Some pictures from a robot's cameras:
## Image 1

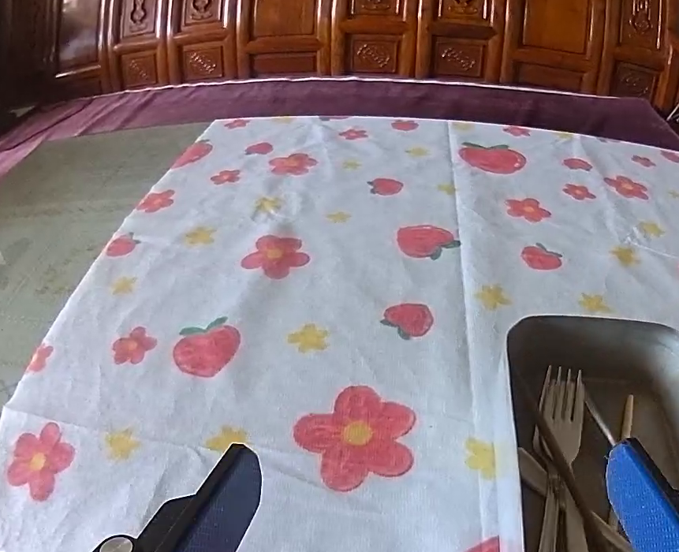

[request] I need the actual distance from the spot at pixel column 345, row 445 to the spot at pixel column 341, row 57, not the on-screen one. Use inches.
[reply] 45.5 in
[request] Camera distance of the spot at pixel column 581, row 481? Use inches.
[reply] 8.8 in
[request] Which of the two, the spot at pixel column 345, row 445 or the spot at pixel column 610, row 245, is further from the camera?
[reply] The spot at pixel column 610, row 245
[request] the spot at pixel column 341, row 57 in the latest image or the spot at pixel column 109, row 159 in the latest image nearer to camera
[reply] The spot at pixel column 109, row 159 in the latest image
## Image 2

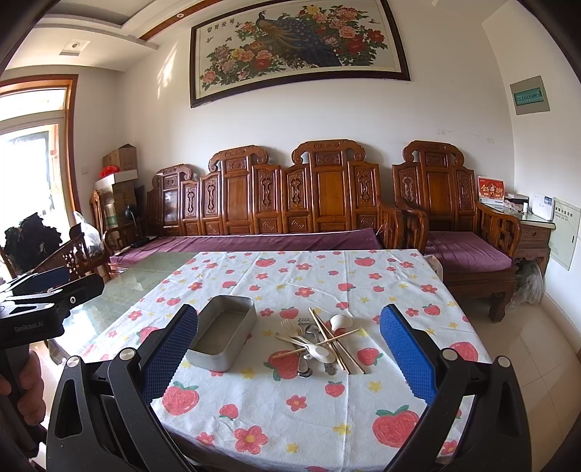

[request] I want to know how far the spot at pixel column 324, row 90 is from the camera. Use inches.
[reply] 53.4 in
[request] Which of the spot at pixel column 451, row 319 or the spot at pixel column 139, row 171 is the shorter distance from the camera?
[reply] The spot at pixel column 451, row 319
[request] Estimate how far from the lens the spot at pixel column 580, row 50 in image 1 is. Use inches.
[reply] 42.0 in
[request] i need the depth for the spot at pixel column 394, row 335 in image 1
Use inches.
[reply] 12.9 in
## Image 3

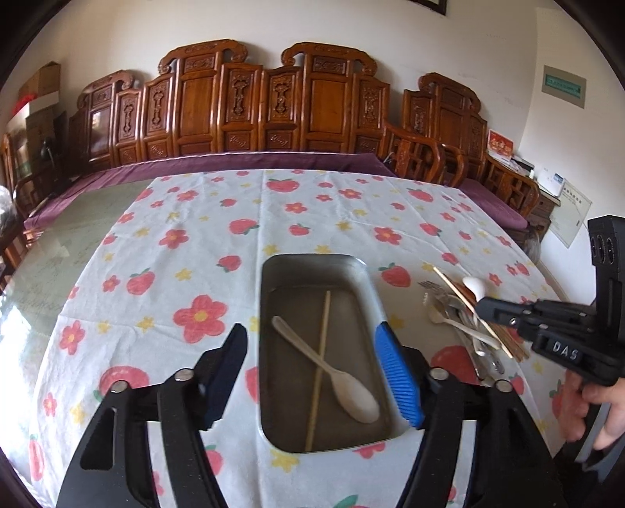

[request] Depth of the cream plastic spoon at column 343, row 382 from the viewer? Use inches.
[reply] 8.2 in
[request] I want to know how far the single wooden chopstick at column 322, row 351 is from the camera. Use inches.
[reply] 9.7 in
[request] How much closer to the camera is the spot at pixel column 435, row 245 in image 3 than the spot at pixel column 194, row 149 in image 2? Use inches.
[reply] 50.9 in
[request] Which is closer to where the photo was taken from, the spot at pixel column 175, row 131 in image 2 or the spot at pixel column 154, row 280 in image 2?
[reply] The spot at pixel column 154, row 280 in image 2
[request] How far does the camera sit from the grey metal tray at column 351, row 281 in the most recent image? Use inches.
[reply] 12.0 in
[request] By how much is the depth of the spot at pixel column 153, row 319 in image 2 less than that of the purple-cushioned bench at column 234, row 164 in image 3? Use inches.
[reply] 15.2 in
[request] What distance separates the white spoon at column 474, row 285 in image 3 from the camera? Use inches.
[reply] 12.8 in
